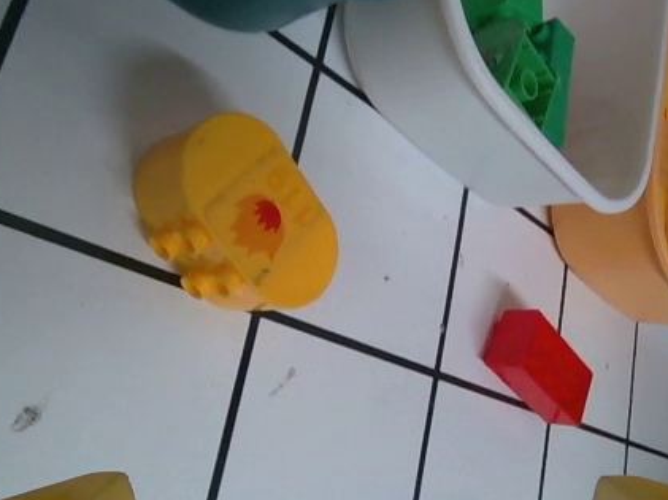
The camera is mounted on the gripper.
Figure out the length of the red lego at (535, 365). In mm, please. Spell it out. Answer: sixty-eight millimetres
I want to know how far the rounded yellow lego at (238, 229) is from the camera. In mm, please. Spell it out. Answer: one hundred seventy-nine millimetres
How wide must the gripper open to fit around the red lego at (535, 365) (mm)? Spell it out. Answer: thirty-seven millimetres
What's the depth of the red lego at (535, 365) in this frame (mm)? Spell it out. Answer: two hundred ninety-four millimetres
